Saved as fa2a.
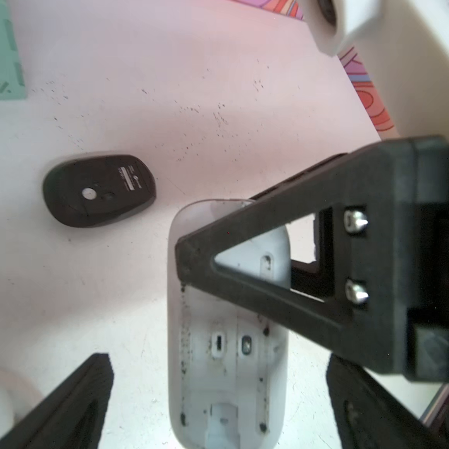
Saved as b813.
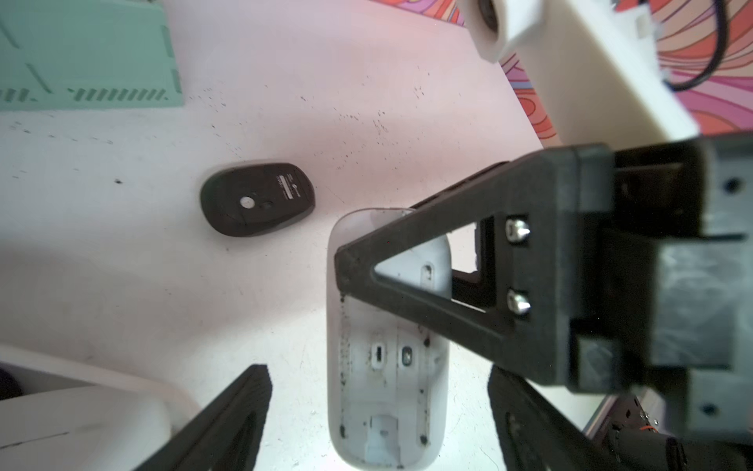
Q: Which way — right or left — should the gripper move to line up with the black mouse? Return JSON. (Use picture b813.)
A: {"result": "left"}
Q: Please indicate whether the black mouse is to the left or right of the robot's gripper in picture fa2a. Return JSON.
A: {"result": "left"}
